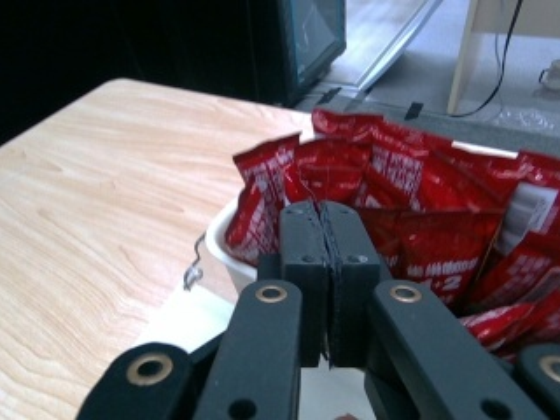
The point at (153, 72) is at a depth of 58.4 inches.
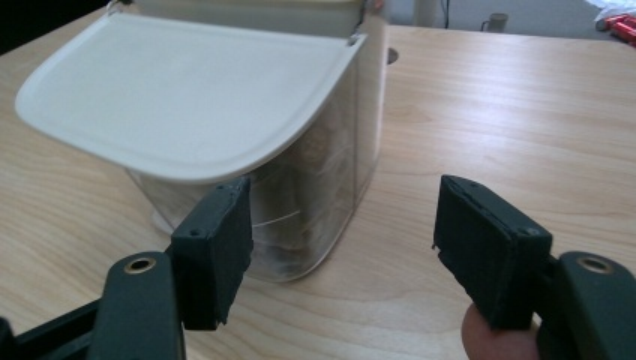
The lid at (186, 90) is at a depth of 5.7 inches.
